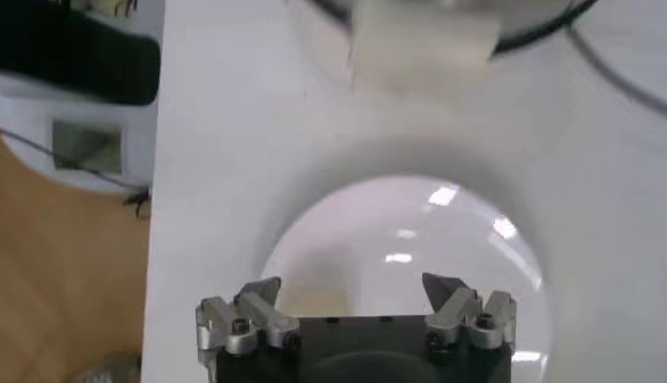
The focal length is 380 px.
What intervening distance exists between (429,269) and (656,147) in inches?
11.65

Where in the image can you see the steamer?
[443,1]

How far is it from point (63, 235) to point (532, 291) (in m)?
1.306

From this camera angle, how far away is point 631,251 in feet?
1.348

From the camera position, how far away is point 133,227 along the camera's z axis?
1.167 m

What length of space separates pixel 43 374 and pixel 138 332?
0.320 meters

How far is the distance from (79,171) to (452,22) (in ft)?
3.322

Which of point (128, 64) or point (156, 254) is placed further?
point (128, 64)

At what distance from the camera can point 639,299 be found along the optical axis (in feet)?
1.340

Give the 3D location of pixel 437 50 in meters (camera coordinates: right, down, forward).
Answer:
(0.061, -0.082, 0.220)

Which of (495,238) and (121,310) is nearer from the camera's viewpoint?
(495,238)

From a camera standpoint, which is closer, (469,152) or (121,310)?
(469,152)

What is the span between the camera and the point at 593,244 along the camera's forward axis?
41.2 cm

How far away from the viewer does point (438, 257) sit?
40.7 cm

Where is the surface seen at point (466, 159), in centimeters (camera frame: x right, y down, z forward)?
(14.8, -3.5, 41.6)

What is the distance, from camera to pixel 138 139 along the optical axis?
921 millimetres

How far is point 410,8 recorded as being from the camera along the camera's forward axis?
21.0 cm

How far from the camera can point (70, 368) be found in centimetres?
116.0
